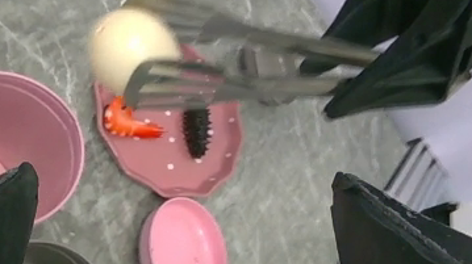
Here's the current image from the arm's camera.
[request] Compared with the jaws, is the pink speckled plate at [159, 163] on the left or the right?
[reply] Going by the photo, left.
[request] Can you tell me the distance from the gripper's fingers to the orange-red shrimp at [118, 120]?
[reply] It's 39.1 centimeters.
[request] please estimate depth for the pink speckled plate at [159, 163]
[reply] The camera is 56.4 centimeters from the pink speckled plate at [159, 163].
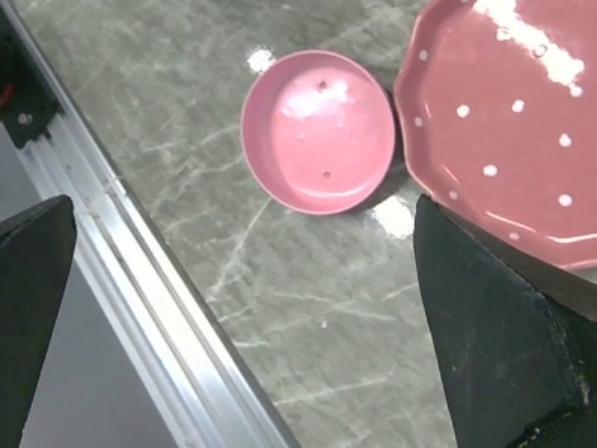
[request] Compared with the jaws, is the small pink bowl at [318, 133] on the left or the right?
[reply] Going by the photo, right.
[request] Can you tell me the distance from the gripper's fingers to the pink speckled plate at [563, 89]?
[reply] It's 27.0 centimeters.
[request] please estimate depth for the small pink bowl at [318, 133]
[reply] The camera is 42.5 centimeters from the small pink bowl at [318, 133].
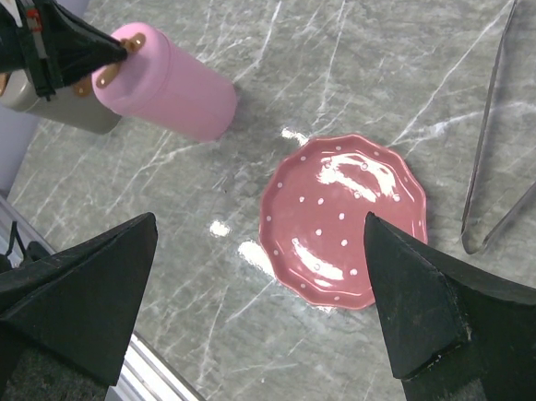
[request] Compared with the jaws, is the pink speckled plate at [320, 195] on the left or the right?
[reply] Going by the photo, right.
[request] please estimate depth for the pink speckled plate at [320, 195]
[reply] The camera is 43.6 centimeters from the pink speckled plate at [320, 195].
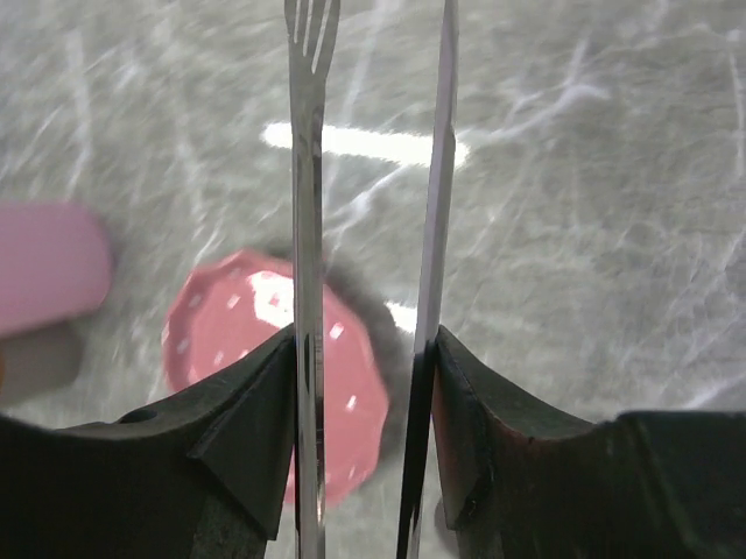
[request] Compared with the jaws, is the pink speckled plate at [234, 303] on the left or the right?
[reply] Going by the photo, left.
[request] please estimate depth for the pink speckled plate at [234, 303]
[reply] The camera is 34.4 centimeters from the pink speckled plate at [234, 303].
